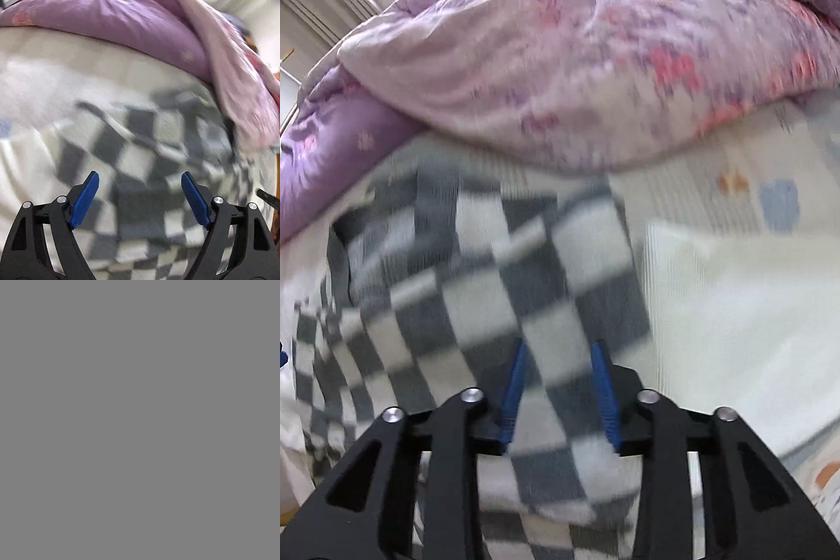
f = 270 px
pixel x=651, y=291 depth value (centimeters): 19.2
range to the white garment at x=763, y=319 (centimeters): 16.1
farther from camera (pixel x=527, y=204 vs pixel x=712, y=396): pixel x=527, y=204
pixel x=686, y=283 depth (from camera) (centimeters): 18.7
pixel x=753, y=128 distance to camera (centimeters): 19.9
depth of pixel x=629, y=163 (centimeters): 21.7
